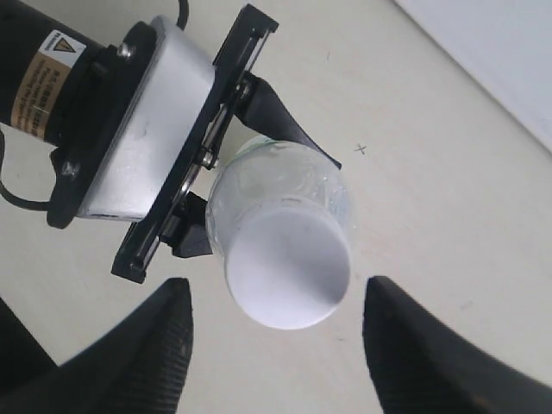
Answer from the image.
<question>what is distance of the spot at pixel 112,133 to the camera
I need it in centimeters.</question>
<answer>15cm from the camera.</answer>
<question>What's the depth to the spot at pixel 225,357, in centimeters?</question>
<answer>Maybe 36cm.</answer>
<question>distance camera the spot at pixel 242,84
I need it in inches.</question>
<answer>9in from the camera.</answer>
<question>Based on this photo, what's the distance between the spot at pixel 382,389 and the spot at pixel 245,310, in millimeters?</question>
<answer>It's about 45mm.</answer>
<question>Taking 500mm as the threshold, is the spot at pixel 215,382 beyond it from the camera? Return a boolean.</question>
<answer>false</answer>
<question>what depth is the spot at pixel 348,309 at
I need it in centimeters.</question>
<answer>It's 35cm away.</answer>
